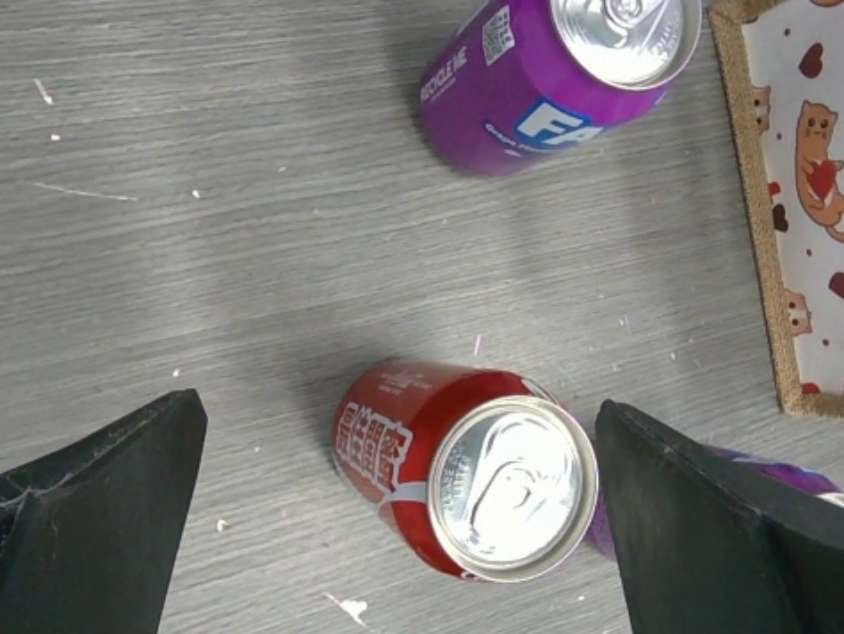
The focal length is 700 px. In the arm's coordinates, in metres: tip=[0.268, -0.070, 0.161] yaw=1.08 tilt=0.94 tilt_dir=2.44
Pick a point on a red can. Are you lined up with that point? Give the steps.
Red can: pixel (469, 458)
Spot straight below the gripper: (296, 378)
Offset right in the picture ≈ 0.030 m
Offset up in the picture ≈ -0.017 m
Picture right, in the arm's axes = (cos(yaw), sin(yaw)) = (cos(1.08), sin(1.08)) = (0.471, 0.882)
Picture up, in the arm's axes = (-sin(yaw), cos(yaw)) = (-0.882, 0.471)
Move = offset right × picture right + offset up × picture up = 0.030 × (0.471, 0.882) + (-0.017) × (-0.882, 0.471) = (0.029, 0.018) m
New position = tip + move = (0.268, -0.070) + (0.029, 0.018) = (0.297, -0.052) m
Distance to move = √(0.029² + 0.018²) = 0.034 m
Lined up (within 0.02 m)? 0.034 ≥ 0.02, so no
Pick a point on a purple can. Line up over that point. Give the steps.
Purple can: pixel (583, 36)
Spot straight below the gripper: (296, 378)
Offset right in the picture ≈ 0.067 m
Offset up in the picture ≈ 0.108 m
Picture right, in the arm's axes = (cos(yaw), sin(yaw)) = (cos(1.08), sin(1.08)) = (0.471, 0.882)
Picture up, in the arm's axes = (-sin(yaw), cos(yaw)) = (-0.882, 0.471)
Move = offset right × picture right + offset up × picture up = 0.067 × (0.471, 0.882) + 0.108 × (-0.882, 0.471) = (-0.064, 0.110) m
New position = tip + move = (0.268, -0.070) + (-0.064, 0.110) = (0.204, 0.040) m
Distance to move = √((-0.064)² + 0.110²) = 0.127 m
Lined up before the move (within 0.02 m)? 0.127 ≥ 0.02, so no
